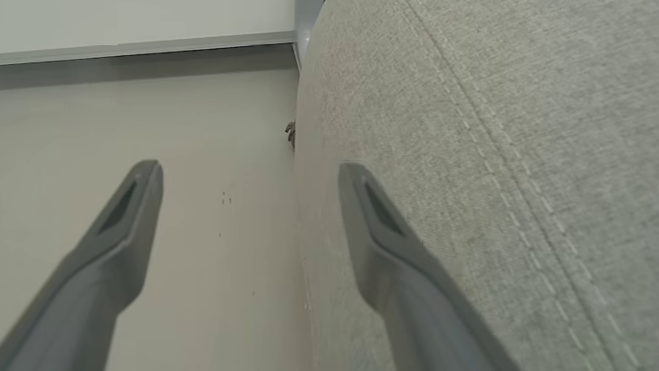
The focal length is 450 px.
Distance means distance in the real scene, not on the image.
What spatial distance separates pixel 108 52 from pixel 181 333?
1.397 feet

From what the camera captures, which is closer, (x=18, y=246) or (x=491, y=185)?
(x=491, y=185)

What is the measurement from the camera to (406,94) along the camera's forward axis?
7.35 inches

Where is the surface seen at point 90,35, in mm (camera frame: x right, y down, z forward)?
(-344, -216, 574)

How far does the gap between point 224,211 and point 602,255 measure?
43.4 centimetres

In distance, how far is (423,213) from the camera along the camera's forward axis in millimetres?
160

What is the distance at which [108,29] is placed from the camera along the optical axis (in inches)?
22.54

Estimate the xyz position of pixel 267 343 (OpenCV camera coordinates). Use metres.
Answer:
(-0.059, 0.147, 0.428)

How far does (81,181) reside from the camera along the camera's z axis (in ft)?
1.714

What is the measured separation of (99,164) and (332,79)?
16.76 inches

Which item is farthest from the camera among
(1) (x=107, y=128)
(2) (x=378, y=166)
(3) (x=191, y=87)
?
(3) (x=191, y=87)

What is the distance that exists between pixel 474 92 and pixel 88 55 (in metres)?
0.612

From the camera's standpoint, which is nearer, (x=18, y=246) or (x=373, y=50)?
(x=373, y=50)

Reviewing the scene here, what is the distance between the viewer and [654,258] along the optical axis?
119 mm

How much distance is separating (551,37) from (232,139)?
47.0cm

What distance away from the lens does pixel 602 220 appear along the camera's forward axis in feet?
0.418

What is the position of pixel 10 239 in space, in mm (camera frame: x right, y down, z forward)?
(-369, 68, 461)

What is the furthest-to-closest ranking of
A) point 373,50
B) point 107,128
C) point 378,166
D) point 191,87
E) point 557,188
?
1. point 191,87
2. point 107,128
3. point 373,50
4. point 378,166
5. point 557,188

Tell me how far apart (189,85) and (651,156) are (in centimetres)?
62.2

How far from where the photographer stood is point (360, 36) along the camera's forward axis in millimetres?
231

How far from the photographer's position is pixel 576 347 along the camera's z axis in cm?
11.7

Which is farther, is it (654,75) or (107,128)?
(107,128)

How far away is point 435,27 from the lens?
19.4 cm
